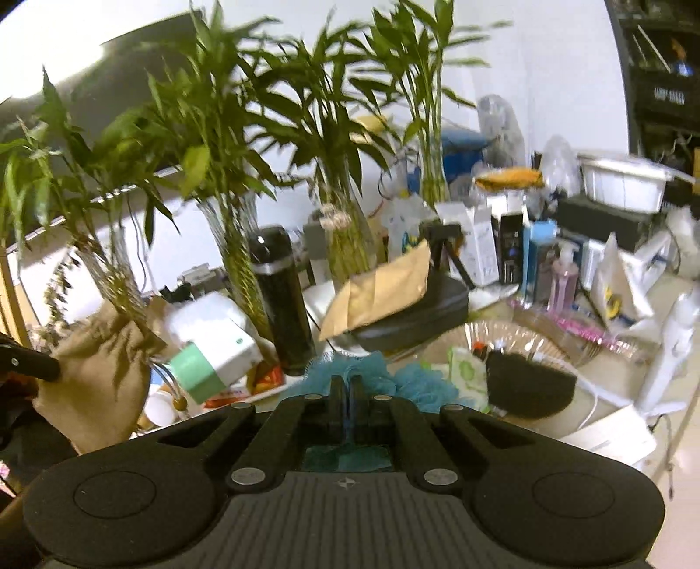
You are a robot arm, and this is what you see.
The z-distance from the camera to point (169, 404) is forty-three centimetres.
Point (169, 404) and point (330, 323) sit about twenty-nine centimetres from each other.
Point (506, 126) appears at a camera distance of one hundred ten centimetres.
